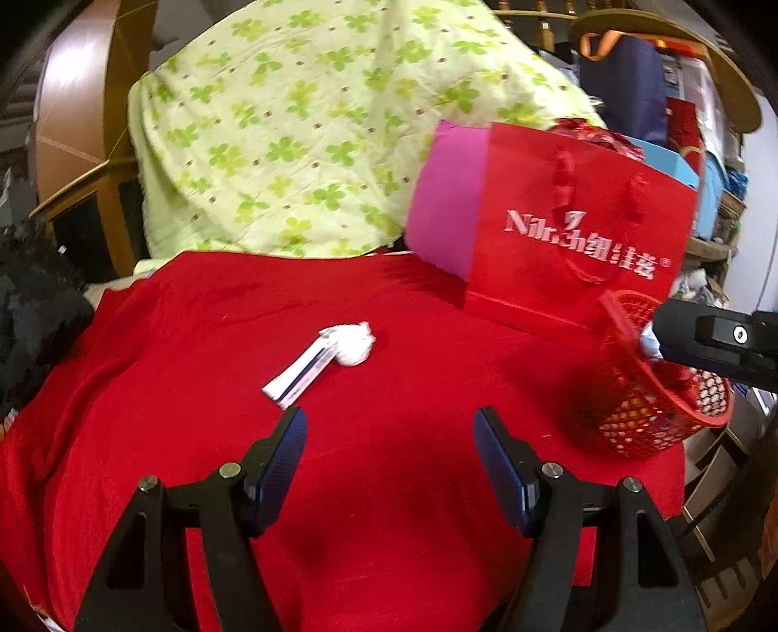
Does the red gift bag at pixel (574, 234) come after or before the image centre in a right-to-left scan? before
Does the left side of the frame lie nearer to the red cloth at pixel (195, 438) than the right side does? yes
